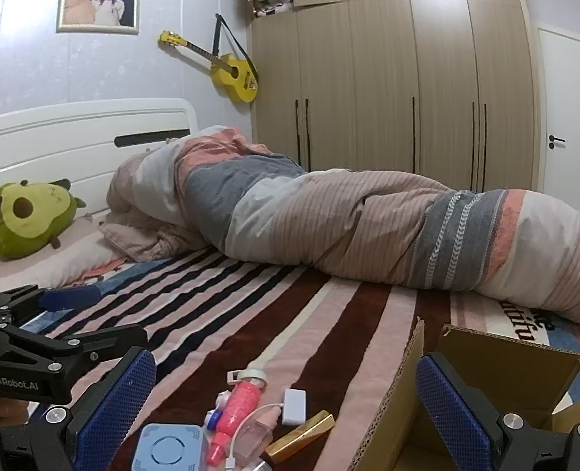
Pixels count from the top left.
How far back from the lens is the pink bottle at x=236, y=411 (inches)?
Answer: 12.6 in, roughly.
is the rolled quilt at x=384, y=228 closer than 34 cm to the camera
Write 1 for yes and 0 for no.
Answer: 0
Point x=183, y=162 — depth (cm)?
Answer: Around 81.5 cm.
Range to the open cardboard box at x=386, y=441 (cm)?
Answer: It's about 16.1 cm away.
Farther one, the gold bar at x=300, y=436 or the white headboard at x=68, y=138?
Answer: Farther: the white headboard
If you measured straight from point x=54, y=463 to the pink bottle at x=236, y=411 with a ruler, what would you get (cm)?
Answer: About 31.7 cm apart.
